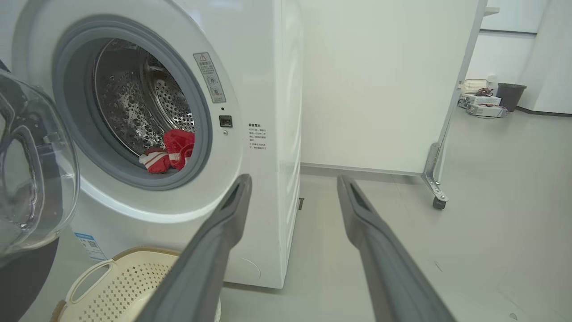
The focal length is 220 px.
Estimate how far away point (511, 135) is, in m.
1.572
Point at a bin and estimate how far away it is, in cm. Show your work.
Position in the image: (509, 95)
Opposite edges: (497, 88), (519, 100)
Span in the image = sqrt((519 - 497)^2 + (100 - 88)^2) = 25 px
Real span: about 23.6 cm
Distance from the camera = focal length * real span / span in the image = 220 * 23.6 / 25 = 207.7 cm
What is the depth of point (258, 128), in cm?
33.9
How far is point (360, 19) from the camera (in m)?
0.708
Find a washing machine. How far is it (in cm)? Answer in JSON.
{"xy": [263, 90], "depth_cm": 31.2}
